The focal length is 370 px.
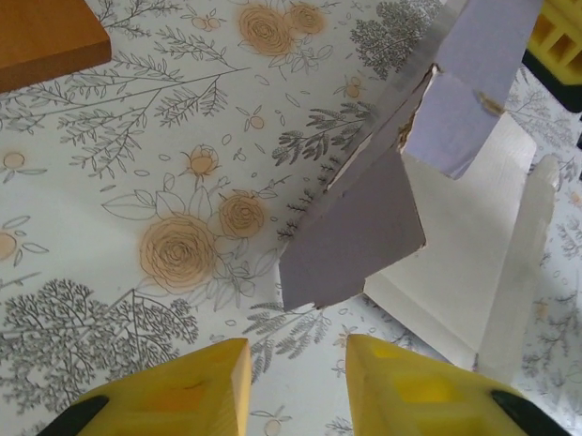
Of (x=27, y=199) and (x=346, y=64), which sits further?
(x=346, y=64)

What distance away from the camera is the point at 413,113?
4.60 inches

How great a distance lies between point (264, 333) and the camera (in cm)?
20.0

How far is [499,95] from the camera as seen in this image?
0.12 meters

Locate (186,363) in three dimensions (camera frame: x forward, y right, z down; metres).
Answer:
(0.077, -0.022, 0.031)

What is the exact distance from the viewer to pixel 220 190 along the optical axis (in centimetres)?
21.4

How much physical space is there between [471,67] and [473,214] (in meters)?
0.20

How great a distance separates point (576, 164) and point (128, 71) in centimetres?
44.4

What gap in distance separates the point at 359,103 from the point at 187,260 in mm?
177

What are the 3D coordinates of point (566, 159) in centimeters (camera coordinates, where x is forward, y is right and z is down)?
(38.6, 29.4, -6.2)

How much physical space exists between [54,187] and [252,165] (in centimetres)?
10.6

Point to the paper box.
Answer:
[355, 230]

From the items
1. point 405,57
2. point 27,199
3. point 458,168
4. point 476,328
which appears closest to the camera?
point 458,168

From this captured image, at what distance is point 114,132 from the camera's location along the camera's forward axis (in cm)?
19.8

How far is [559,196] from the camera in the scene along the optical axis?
36.0cm

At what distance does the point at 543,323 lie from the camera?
29.6cm

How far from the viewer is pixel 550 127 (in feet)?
1.28

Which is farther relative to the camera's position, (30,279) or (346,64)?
(346,64)
